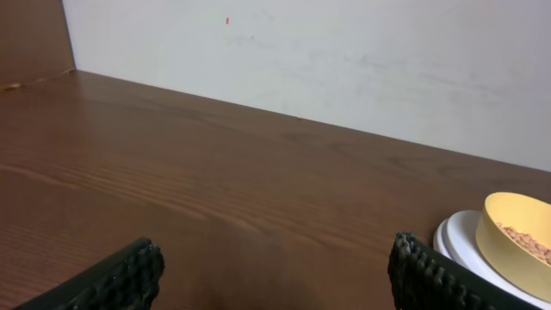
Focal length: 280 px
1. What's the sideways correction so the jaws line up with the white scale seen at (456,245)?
right: 20 centimeters
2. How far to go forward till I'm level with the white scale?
16 centimeters
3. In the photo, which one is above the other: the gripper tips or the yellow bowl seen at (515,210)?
the yellow bowl seen at (515,210)
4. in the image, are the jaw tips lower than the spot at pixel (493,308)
no
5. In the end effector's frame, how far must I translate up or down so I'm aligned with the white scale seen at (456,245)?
down: 15 centimeters
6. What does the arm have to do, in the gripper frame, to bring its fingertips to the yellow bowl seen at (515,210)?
right: 28 centimeters, down: 13 centimeters and forward: 19 centimeters
